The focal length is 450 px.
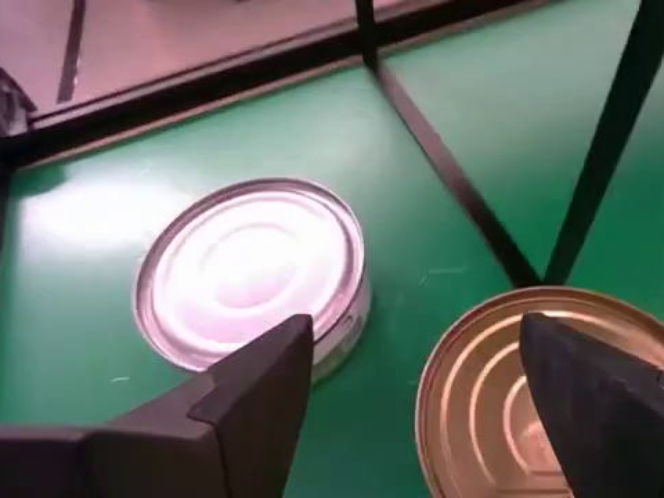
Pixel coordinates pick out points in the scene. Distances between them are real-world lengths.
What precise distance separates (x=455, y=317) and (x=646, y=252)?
8.7cm

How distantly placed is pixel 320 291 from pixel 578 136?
0.541 feet

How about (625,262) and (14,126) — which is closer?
(625,262)

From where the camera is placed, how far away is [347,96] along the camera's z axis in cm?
27.2

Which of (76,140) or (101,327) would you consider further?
(76,140)

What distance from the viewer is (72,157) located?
28.6 centimetres

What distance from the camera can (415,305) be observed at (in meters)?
0.183

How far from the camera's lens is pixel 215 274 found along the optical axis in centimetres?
16.4

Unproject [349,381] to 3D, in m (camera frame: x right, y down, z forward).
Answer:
(0.007, 0.050, 0.170)

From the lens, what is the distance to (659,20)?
0.090 m

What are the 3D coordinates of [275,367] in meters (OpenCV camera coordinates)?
(-0.009, 0.020, 0.078)

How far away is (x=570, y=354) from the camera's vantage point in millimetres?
78

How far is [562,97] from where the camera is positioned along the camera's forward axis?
0.240 m

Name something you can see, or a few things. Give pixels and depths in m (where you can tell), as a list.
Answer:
- silver-topped can [252,270]: 0.162 m
- gold-topped can [512,401]

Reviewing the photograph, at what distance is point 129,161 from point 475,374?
22.7 cm

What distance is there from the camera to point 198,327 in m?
0.153

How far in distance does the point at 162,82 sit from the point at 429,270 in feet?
0.713

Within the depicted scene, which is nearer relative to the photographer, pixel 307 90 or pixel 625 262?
pixel 625 262
